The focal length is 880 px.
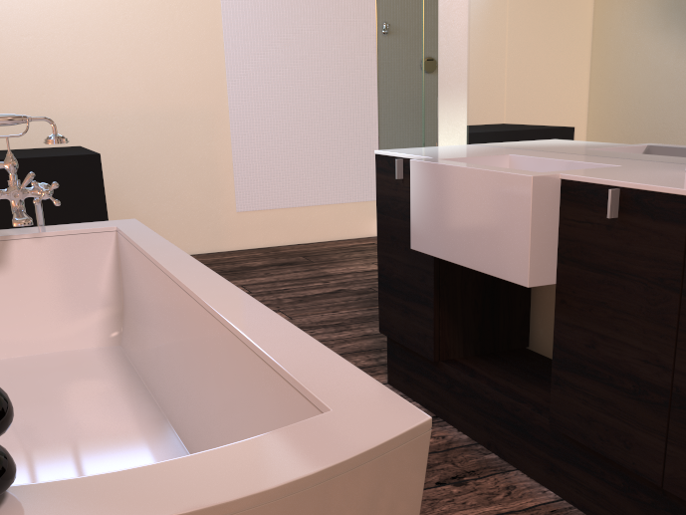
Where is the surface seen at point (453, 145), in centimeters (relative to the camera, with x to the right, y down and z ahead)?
(39, -39, 313)

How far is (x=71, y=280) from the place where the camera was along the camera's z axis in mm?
2782

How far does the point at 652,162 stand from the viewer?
7.55ft

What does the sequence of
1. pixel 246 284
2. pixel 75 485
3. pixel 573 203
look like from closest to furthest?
1. pixel 75 485
2. pixel 573 203
3. pixel 246 284

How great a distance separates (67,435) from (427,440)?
1210 millimetres

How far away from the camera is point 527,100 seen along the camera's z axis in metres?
2.83

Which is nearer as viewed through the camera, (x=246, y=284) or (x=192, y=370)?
(x=192, y=370)

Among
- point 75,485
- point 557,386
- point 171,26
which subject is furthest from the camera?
point 171,26

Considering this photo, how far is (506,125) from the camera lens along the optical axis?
2950 millimetres

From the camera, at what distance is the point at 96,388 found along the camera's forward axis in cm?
237

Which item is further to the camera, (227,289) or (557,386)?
(557,386)

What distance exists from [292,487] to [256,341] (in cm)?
56

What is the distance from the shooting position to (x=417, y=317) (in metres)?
2.88

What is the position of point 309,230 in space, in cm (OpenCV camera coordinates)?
(-24, -19, 625)

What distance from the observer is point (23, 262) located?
2.73 metres

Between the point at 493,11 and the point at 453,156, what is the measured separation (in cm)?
60

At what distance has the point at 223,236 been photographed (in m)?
6.02

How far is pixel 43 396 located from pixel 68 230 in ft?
2.14

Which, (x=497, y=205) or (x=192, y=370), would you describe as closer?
(x=192, y=370)

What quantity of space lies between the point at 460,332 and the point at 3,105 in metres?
3.66

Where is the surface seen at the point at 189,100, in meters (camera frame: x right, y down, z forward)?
(-0.99, -1.00, 5.78)

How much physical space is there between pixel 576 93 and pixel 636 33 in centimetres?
28
